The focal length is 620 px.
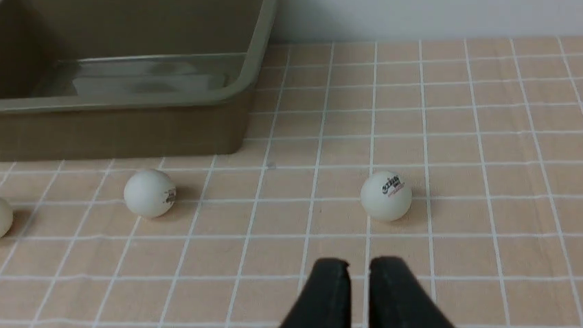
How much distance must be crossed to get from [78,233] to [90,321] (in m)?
0.091

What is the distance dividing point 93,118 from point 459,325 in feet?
1.099

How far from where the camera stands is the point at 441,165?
1.727 feet

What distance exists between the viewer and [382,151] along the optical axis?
1.799 ft

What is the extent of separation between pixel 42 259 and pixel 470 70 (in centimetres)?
42.7

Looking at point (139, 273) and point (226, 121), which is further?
point (226, 121)

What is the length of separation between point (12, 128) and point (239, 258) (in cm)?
23.5

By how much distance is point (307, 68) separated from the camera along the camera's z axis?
0.659 m

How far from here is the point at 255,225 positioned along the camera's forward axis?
50.8cm

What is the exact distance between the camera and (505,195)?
1.616 ft

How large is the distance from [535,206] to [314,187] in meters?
0.179

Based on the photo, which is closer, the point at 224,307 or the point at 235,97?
the point at 224,307

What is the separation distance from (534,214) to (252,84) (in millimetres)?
245

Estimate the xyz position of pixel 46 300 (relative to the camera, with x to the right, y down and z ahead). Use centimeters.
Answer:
(-18.1, 10.1, 48.2)

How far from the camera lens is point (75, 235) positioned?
0.528 meters

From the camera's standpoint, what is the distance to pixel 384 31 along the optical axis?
0.677 m

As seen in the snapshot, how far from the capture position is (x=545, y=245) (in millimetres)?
452

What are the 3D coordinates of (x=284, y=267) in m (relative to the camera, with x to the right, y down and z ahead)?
(-0.005, 0.078, 0.472)

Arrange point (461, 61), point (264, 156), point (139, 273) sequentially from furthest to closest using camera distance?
point (461, 61) > point (264, 156) > point (139, 273)

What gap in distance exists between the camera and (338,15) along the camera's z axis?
0.674 m

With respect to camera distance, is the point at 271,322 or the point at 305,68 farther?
the point at 305,68

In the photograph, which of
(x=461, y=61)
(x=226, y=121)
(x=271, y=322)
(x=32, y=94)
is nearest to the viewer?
(x=271, y=322)

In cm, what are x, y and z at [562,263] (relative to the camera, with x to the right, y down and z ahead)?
(19.4, 7.2, 43.8)
